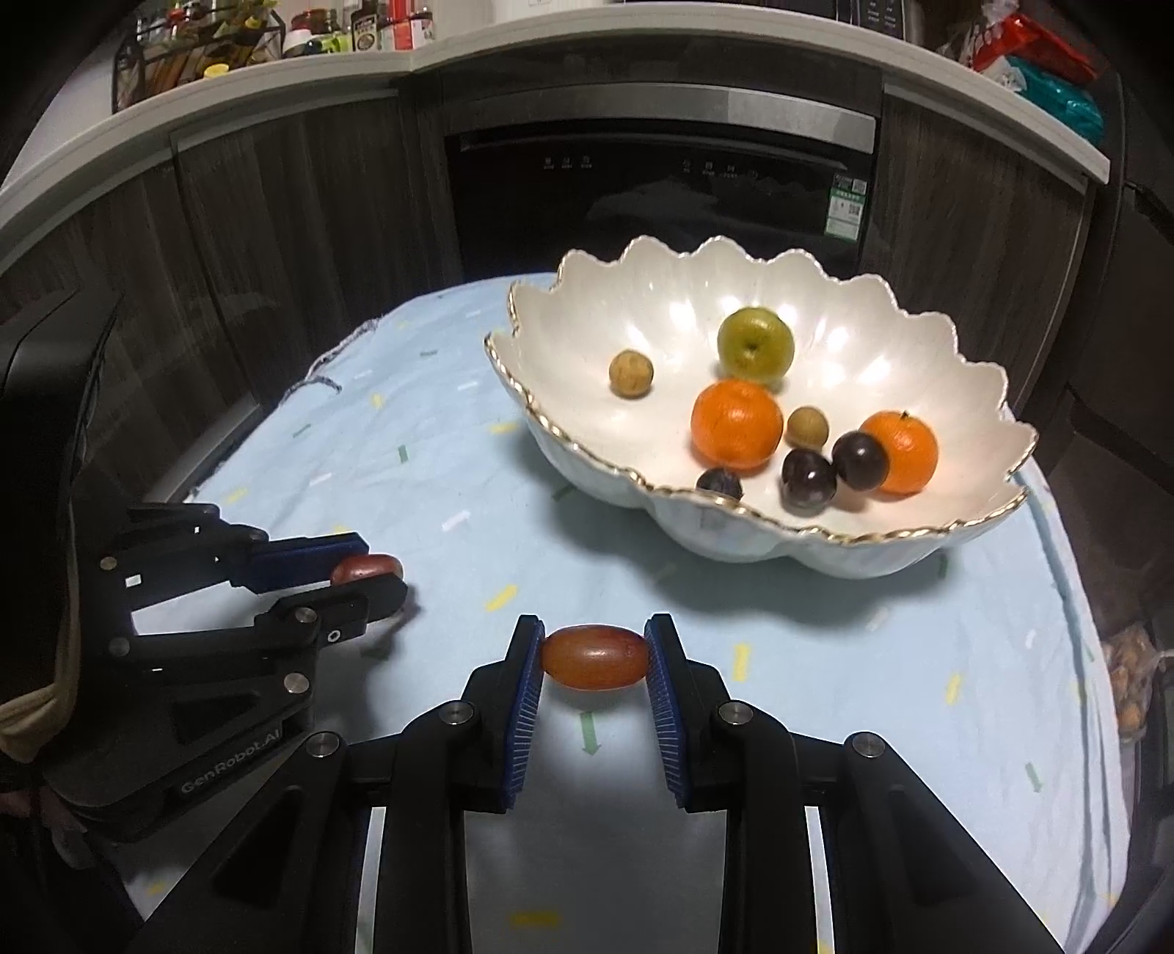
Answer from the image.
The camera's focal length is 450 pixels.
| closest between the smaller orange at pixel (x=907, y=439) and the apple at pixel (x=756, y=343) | smaller orange |
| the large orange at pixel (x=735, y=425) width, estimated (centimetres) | 4.3 |
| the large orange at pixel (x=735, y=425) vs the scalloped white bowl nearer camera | large orange |
